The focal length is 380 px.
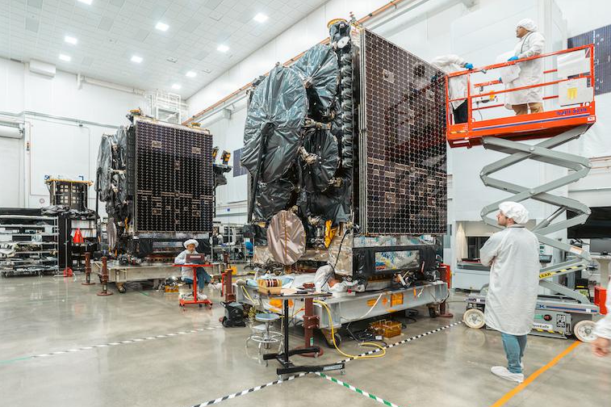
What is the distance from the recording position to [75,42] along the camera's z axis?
51.8ft

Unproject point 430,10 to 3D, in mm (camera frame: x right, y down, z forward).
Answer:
(3332, -5148, 10029)

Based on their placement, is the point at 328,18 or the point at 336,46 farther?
the point at 328,18

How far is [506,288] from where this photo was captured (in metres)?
3.53

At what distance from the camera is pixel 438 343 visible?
184 inches

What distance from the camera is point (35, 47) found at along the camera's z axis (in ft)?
53.2

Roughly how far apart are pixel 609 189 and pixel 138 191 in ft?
33.3

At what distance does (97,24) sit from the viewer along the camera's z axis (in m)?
14.4

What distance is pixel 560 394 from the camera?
10.7 ft

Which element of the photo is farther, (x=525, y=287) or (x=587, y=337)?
(x=587, y=337)

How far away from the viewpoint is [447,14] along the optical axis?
386 inches

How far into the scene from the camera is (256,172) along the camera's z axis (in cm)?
520

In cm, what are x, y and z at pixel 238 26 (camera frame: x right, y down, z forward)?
(-257, -681, 1453)

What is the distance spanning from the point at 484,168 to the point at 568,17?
5.28 m

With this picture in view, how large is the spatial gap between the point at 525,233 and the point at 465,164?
5184 millimetres

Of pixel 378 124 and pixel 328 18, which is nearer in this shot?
pixel 378 124

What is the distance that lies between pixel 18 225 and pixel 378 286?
12.0 meters

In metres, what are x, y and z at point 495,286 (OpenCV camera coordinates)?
(1.81, 0.79, 3.62)

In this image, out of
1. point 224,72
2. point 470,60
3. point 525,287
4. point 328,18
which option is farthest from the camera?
point 224,72

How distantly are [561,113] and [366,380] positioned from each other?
158 inches

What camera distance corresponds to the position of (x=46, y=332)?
17.6ft

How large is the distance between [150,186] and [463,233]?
7385 millimetres

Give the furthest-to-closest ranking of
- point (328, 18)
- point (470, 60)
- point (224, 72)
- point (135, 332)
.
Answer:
point (224, 72)
point (328, 18)
point (470, 60)
point (135, 332)
